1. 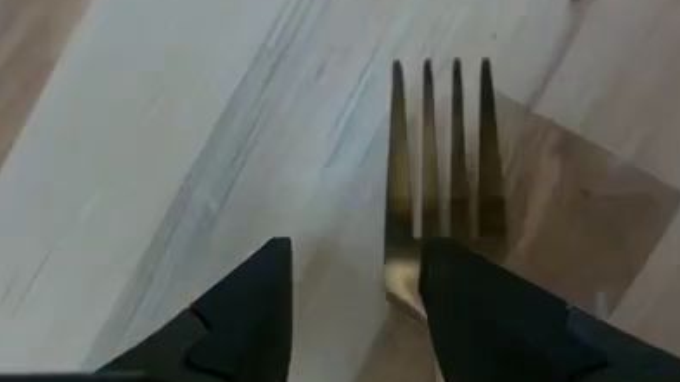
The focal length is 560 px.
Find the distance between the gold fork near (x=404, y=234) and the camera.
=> Its depth is about 11.4 cm.
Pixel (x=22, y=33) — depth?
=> 13.1 cm from the camera.
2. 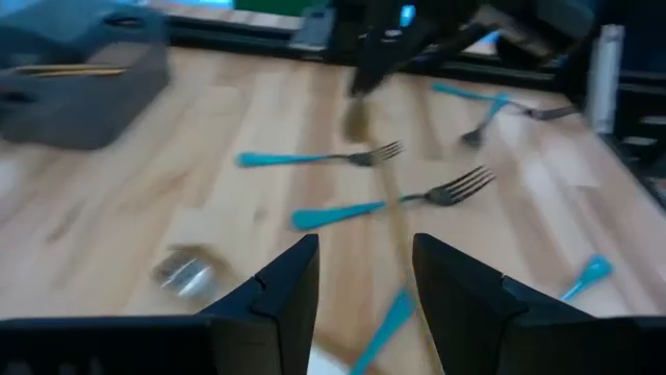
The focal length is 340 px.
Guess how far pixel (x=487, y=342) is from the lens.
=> The camera is 6.5 cm from pixel (x=487, y=342).
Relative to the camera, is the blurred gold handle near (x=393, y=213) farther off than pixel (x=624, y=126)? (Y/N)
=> N.
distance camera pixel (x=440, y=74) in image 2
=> About 53.1 cm.
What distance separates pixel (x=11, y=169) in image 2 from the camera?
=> I'd say 31.0 cm.
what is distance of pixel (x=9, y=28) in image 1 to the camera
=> Roughly 13.1 cm from the viewpoint.
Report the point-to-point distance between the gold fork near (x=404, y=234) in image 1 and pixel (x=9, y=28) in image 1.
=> I'd say 10.8 cm.
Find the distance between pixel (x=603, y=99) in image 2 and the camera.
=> Close to 47.1 cm.
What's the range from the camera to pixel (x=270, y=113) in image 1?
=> It's roughly 11.9 cm from the lens.
